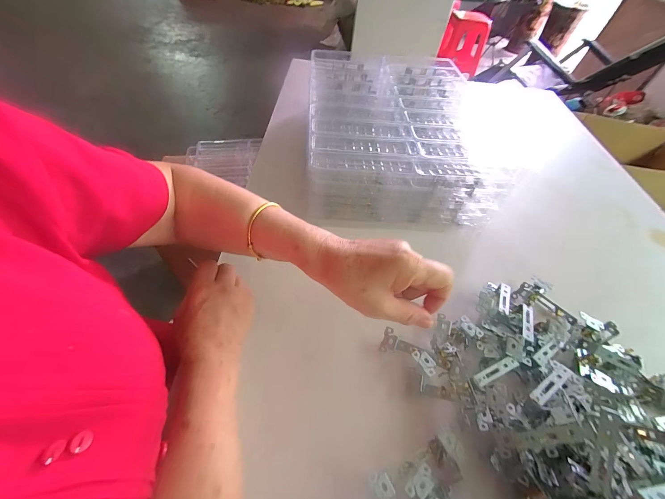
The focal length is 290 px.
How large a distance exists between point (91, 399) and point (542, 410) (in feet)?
1.329

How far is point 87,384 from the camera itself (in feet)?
0.595

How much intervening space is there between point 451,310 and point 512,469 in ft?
0.678

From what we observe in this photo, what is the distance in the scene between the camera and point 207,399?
0.927 ft

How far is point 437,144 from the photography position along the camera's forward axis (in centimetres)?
50.1

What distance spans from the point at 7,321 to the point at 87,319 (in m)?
0.041

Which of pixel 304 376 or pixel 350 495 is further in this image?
pixel 304 376

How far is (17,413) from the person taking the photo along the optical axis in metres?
0.148

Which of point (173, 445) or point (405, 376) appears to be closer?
point (173, 445)

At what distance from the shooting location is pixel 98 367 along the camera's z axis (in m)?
0.192

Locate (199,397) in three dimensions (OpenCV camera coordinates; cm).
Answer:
(-13.1, 14.7, 28.3)

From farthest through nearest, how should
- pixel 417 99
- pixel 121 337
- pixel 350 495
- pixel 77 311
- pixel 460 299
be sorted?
pixel 417 99 > pixel 460 299 > pixel 350 495 > pixel 121 337 > pixel 77 311

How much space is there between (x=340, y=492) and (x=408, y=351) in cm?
17.2

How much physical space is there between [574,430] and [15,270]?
455 mm

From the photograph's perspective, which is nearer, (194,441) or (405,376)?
(194,441)

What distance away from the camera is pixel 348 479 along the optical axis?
0.293 meters

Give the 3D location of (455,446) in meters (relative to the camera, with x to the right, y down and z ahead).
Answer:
(0.130, 0.208, 0.301)

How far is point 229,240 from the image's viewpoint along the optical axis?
1.105 ft

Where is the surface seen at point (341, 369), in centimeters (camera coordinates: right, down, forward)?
(1.2, 15.4, 36.6)

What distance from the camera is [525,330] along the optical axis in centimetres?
37.7

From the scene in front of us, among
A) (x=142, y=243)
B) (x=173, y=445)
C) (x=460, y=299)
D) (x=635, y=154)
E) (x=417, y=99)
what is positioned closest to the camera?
(x=173, y=445)

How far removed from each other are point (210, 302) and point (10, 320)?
17.3 cm

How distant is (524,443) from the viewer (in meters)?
0.278
